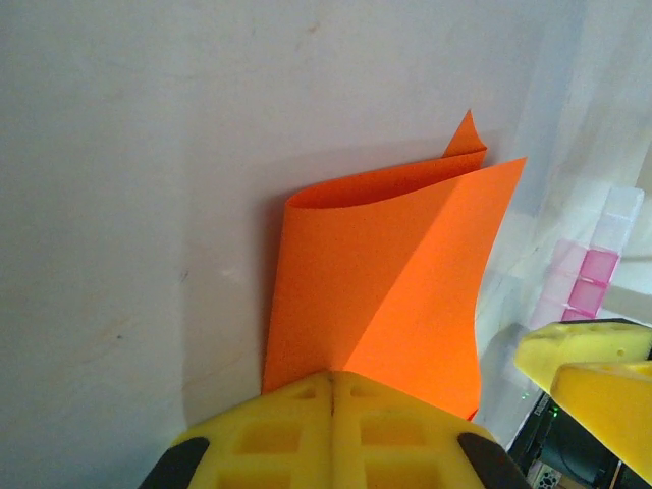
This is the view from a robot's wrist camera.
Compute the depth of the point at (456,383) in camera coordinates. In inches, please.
6.0
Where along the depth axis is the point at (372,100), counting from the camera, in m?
0.075
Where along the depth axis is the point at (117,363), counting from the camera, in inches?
2.1
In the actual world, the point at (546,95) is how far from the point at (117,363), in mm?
162
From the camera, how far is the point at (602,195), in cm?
32.6
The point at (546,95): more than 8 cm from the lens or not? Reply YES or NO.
YES
